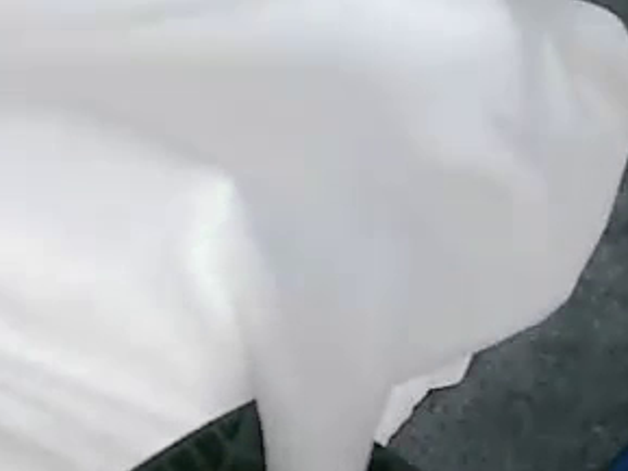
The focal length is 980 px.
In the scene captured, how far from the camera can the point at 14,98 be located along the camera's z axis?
201mm

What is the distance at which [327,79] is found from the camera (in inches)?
7.70

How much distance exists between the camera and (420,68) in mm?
192

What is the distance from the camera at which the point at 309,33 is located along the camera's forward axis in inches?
7.81

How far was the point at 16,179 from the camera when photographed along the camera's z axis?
0.638ft

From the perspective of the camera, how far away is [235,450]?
12.3 centimetres

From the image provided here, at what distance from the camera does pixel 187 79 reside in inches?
7.88

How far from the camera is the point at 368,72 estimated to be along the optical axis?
0.638ft

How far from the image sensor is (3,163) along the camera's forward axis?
0.641 ft

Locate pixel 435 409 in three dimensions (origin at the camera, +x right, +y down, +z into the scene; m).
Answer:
(0.032, 0.046, 0.259)
